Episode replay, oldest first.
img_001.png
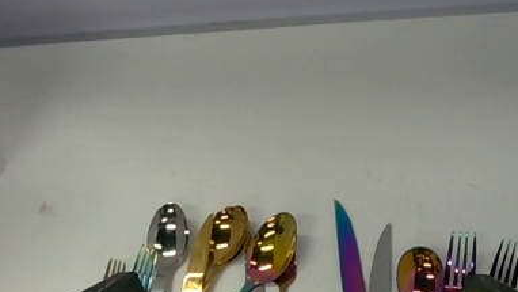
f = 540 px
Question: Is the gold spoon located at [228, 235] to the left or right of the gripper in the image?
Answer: left

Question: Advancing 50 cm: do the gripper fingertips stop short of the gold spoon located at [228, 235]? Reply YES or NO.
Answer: NO

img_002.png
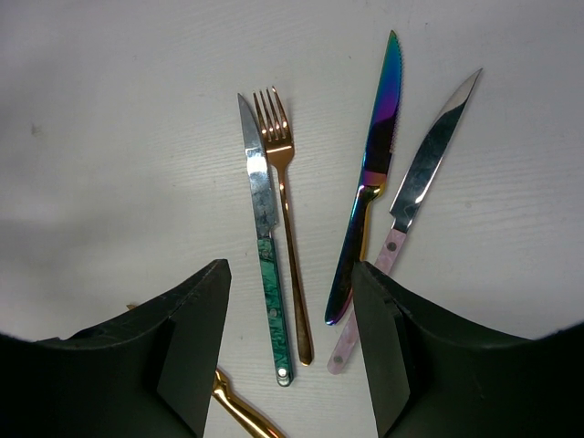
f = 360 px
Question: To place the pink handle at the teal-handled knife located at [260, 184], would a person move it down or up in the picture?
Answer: up

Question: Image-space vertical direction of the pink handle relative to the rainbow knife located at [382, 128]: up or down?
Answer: down

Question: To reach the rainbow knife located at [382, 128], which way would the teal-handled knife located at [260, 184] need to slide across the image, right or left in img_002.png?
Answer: right

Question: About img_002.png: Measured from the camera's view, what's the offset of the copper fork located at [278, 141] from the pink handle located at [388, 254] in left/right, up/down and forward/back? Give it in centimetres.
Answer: left 7.7; up 8.5; forward 3.0

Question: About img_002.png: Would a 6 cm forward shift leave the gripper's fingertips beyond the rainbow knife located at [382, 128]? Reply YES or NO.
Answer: NO

